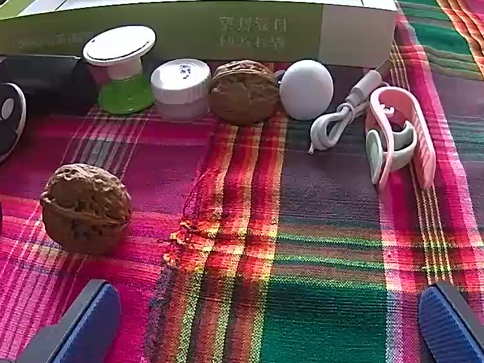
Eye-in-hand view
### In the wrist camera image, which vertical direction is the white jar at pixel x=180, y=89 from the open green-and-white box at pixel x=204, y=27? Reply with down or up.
down

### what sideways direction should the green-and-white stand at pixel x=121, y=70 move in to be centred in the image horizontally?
right

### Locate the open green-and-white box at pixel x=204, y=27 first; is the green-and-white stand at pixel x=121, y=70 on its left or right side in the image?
left

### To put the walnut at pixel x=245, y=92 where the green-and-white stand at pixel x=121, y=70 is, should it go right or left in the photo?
left

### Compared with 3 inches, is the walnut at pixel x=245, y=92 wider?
no

